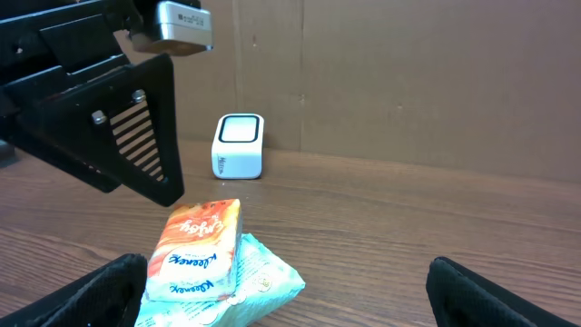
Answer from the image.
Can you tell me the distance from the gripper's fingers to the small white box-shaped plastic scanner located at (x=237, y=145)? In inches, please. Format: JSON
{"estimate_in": 17.4}

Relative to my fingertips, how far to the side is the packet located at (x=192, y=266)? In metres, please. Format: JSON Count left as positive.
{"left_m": 0.056}

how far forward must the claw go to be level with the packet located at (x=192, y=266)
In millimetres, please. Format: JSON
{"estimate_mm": 60}

